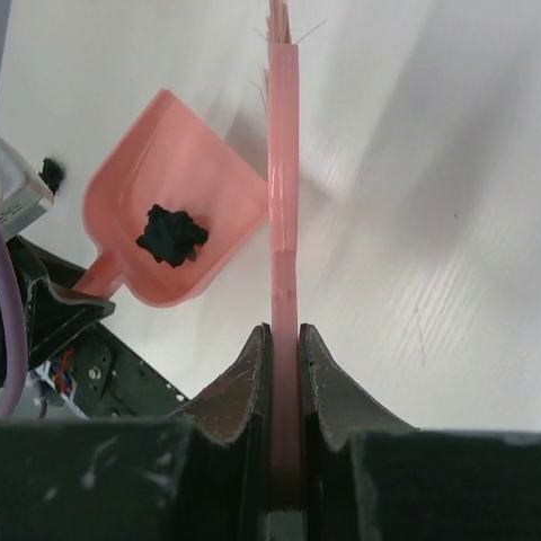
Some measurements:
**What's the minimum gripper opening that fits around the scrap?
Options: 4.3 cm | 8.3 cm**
4.3 cm

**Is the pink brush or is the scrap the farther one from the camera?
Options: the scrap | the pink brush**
the scrap

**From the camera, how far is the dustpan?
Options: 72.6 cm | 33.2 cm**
33.2 cm

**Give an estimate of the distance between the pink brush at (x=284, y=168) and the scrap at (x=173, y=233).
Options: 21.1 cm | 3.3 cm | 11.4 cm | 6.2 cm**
21.1 cm

